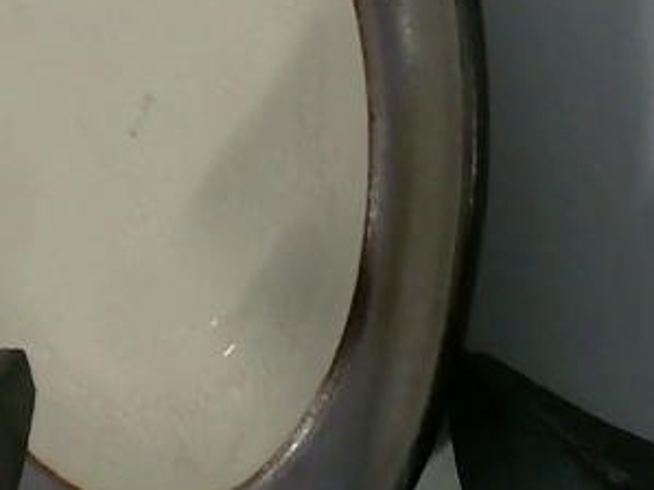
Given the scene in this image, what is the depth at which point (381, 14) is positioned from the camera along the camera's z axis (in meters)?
0.121

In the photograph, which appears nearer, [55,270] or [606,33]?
[606,33]

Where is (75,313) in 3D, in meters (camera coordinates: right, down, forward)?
(-0.064, 0.018, 0.215)

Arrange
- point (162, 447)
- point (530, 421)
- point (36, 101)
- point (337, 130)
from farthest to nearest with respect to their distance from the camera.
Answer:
1. point (36, 101)
2. point (162, 447)
3. point (337, 130)
4. point (530, 421)

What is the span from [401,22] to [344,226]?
1.89 inches

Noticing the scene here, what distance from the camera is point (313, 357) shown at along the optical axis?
165 millimetres

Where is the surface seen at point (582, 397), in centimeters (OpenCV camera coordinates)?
(4.0, 2.4, 14.2)

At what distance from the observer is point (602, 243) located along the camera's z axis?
13.7 cm

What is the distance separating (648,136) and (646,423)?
0.043m

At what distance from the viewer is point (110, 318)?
207mm

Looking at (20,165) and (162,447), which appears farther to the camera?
(20,165)

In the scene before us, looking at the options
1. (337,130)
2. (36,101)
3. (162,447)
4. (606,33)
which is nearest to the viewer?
(606,33)

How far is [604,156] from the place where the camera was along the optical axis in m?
0.136

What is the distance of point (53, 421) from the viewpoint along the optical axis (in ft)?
0.707

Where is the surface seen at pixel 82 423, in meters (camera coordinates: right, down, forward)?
(-0.062, 0.045, 0.211)

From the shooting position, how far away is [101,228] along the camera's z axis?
206 mm

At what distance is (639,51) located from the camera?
0.428ft

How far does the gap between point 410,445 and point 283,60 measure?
7.6cm

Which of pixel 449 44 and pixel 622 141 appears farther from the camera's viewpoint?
pixel 622 141

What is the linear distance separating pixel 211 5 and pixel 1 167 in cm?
8.9

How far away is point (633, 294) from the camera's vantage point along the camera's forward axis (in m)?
0.136

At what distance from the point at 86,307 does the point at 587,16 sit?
0.136 m
